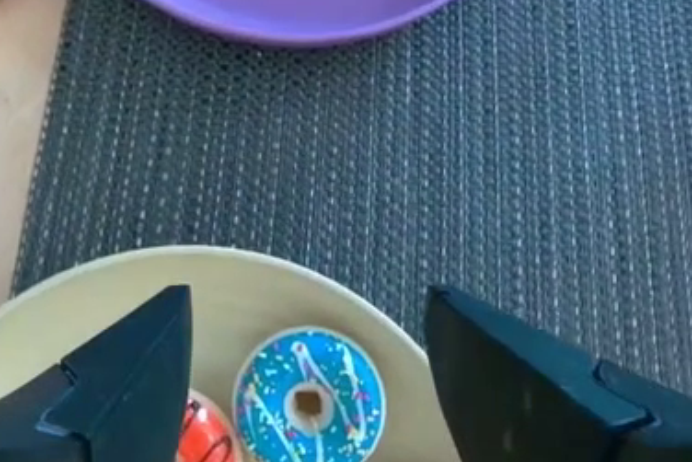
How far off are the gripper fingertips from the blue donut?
9.6 centimeters.
